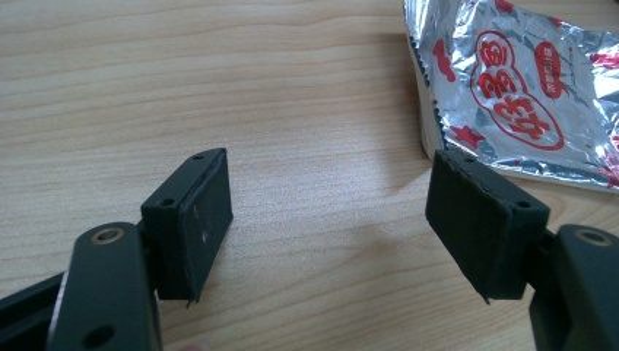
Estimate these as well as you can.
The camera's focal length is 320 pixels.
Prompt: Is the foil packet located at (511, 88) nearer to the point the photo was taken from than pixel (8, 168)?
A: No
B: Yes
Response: A

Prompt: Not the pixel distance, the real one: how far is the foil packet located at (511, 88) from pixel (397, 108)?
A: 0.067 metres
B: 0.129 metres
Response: A

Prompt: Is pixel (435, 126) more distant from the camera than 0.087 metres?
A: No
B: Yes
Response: B

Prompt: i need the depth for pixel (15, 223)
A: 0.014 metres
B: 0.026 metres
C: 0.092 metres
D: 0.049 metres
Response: C

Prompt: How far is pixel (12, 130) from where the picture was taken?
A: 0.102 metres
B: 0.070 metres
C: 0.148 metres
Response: A

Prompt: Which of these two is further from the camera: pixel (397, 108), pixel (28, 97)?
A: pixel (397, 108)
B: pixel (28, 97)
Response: A

